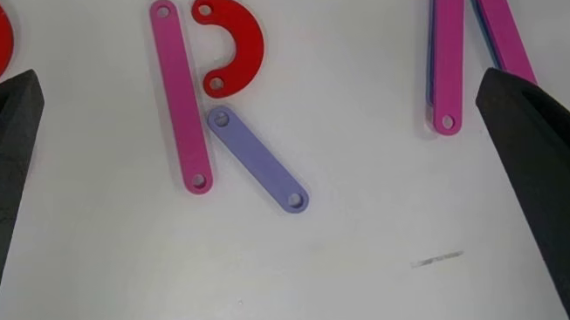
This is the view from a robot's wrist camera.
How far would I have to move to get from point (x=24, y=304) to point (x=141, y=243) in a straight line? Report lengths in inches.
3.1 inches

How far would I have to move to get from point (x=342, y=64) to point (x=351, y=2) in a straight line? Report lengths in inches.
1.8 inches

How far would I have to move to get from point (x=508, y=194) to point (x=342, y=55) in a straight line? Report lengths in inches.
6.0 inches

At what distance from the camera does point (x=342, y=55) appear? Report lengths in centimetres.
39.1 centimetres

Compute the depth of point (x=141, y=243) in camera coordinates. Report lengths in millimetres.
350 millimetres

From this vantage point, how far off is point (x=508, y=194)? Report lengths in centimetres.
41.4 centimetres

